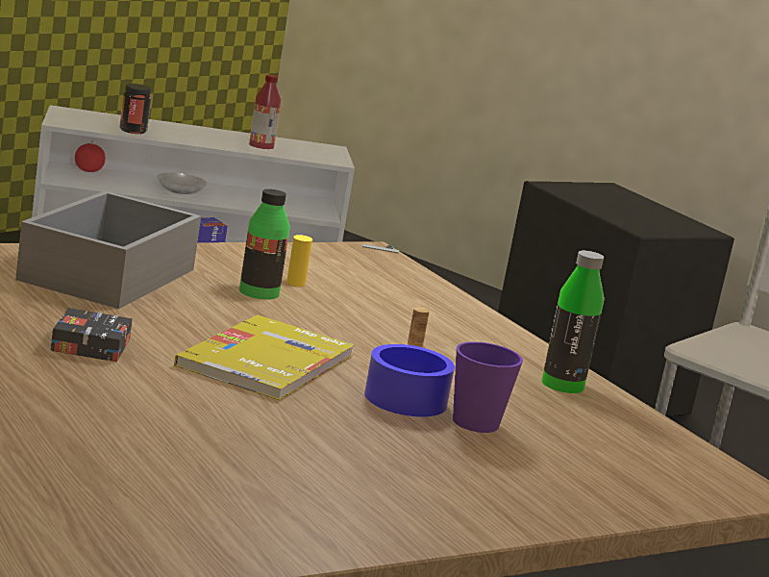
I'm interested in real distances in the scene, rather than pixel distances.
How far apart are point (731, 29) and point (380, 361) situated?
3.446m

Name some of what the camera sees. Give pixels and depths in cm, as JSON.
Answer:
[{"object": "cylinder", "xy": [418, 326], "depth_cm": 190.8}, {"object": "bottle", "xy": [575, 326], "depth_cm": 182.6}]

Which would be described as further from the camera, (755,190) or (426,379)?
(755,190)

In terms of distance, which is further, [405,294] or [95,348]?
[405,294]

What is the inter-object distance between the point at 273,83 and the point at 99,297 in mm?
1971

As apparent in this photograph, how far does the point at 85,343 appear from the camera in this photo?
169.6 centimetres

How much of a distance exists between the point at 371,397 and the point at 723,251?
2928 millimetres

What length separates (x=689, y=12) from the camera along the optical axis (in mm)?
4935

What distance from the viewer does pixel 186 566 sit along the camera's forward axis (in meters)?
1.296

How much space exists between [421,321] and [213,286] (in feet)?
0.939

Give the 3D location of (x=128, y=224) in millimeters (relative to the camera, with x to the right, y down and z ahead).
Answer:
(-338, -84, 2062)

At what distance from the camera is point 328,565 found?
1340 mm

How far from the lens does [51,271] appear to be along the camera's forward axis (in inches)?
74.08

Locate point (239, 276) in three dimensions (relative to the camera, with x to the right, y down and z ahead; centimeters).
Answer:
(-19.1, -1.6, 206.4)

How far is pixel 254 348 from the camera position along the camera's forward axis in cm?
177.5

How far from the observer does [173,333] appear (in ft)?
5.964

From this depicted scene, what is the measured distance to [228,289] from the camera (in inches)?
78.84

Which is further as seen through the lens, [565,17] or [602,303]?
[565,17]
